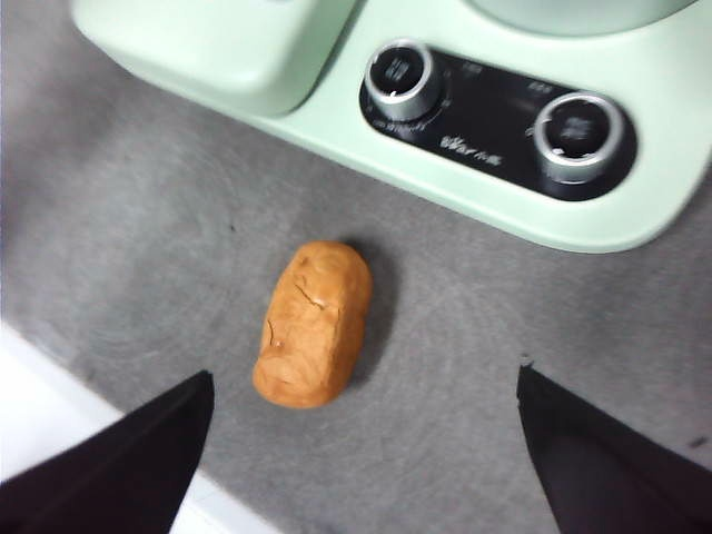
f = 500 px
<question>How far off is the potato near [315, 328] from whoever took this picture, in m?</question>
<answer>0.258 meters</answer>
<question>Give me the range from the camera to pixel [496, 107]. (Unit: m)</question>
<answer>0.240 meters</answer>
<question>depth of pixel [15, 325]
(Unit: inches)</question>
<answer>15.1 inches</answer>
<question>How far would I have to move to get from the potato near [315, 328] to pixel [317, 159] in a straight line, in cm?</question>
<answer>12.6 centimeters</answer>
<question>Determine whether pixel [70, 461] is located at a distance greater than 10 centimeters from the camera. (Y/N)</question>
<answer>N</answer>
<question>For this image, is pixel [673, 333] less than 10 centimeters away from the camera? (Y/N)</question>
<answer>N</answer>
